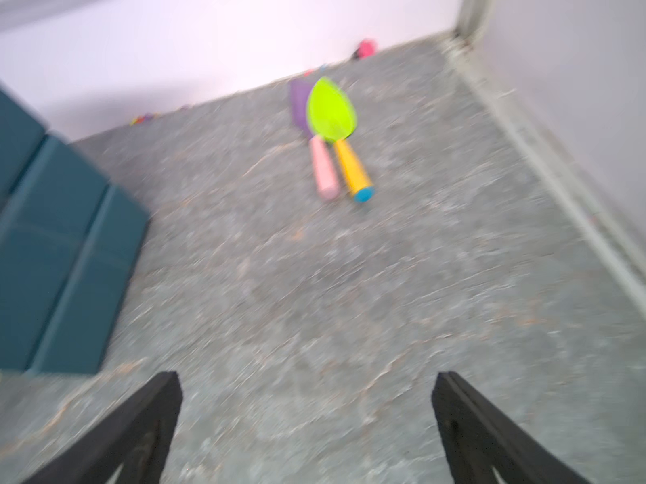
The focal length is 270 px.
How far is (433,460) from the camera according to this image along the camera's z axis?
0.797 feet

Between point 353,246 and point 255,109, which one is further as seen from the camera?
point 255,109

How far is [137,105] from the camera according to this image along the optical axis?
1.558 feet

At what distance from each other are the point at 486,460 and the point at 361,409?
0.664ft

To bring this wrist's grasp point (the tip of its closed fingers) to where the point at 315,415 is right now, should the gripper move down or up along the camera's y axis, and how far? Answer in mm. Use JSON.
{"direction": "down", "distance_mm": 105}

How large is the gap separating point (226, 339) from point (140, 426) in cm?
23.6

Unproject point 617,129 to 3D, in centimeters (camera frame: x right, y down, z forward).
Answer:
(32.1, -11.6, 31.9)

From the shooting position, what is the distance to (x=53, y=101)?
0.426 metres

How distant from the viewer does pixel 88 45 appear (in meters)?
0.387

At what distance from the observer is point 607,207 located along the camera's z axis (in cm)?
33.3

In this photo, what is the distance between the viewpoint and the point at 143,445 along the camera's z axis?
0.080 metres

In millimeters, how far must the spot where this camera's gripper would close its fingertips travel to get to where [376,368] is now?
200

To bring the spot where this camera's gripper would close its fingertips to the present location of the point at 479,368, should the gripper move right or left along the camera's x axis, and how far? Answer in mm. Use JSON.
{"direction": "right", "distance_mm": 153}

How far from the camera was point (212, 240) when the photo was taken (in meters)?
0.357

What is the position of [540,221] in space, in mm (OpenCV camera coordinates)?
(247, -23, 331)

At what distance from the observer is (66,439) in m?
0.269

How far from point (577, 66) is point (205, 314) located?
52.5 cm

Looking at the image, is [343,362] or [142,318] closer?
[343,362]

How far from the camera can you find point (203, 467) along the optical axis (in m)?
0.250

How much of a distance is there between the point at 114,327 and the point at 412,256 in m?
0.366

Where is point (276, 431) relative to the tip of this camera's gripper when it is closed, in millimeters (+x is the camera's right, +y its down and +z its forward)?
(-39, 118, 162)

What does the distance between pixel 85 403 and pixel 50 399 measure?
1.82 inches

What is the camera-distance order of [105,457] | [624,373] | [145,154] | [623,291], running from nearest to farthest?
[105,457], [624,373], [623,291], [145,154]

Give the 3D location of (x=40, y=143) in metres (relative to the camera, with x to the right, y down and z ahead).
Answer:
(-0.265, -0.086, 0.233)

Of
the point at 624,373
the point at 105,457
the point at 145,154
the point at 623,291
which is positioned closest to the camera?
the point at 105,457

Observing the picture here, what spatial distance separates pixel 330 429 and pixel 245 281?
17.0cm

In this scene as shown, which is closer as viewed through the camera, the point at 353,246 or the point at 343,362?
the point at 343,362
